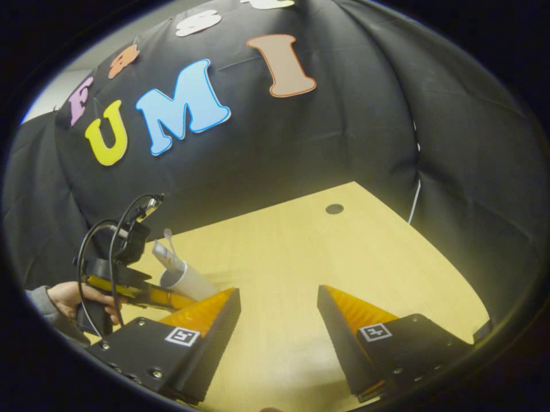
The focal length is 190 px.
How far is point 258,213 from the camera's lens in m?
0.646

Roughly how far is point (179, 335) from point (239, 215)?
621mm

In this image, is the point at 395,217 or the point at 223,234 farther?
the point at 223,234

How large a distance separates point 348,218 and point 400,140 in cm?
38.8

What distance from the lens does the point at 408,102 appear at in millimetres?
413

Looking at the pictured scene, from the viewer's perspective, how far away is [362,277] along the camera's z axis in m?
0.288

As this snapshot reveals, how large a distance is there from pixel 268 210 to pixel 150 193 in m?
0.489

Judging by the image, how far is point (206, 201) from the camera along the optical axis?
25.44 inches

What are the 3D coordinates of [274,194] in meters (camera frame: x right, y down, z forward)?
(-0.003, -0.044, 0.638)

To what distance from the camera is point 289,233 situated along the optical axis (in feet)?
1.603

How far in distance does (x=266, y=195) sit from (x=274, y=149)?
186mm

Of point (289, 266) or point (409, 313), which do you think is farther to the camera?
point (289, 266)

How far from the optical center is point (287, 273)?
1.170ft

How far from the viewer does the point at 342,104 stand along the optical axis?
47.6 cm

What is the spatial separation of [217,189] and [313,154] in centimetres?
35.3

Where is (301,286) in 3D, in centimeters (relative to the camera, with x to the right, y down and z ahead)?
(5.0, 17.3, 31.5)

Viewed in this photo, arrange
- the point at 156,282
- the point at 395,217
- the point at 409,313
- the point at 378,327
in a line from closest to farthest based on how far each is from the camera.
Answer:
the point at 378,327 < the point at 409,313 < the point at 395,217 < the point at 156,282

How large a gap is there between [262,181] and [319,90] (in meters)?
0.400

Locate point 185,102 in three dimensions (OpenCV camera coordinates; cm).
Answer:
(-29.2, -39.0, 46.3)

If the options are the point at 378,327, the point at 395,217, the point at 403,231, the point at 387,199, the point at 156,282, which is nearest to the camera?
the point at 378,327

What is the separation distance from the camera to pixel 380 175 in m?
0.570

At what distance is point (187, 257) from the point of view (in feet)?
1.718

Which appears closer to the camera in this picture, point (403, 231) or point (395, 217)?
point (403, 231)
